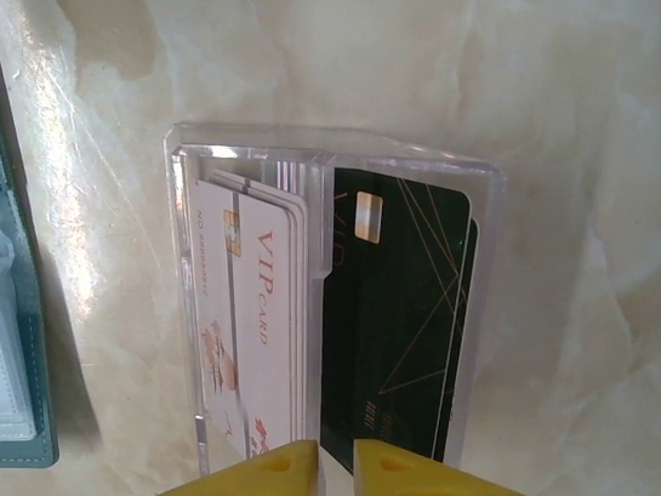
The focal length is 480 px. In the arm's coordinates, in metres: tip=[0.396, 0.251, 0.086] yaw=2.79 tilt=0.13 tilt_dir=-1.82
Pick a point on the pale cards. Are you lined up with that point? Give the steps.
Pale cards: pixel (249, 314)
Going straight down, the gripper lands at: (337, 315)
Error right in the picture ≈ -0.024 m
Error up in the picture ≈ 0.015 m
Picture right, in the arm's axes = (cos(yaw), sin(yaw)) = (cos(2.79), sin(2.79)) = (-0.939, 0.344)
Picture up, in the arm's axes = (-sin(yaw), cos(yaw)) = (-0.344, -0.939)
Move = error right * picture right + error up * picture up = -0.024 * (-0.939, 0.344) + 0.015 * (-0.344, -0.939) = (0.017, -0.022) m
New position = tip + move = (0.396, 0.251) + (0.017, -0.022) = (0.413, 0.229) m
Length of the move = sqrt(0.017^2 + (-0.022)^2) = 0.028 m
Lined up (within 0.02 m)? 0.028 >= 0.02, so no
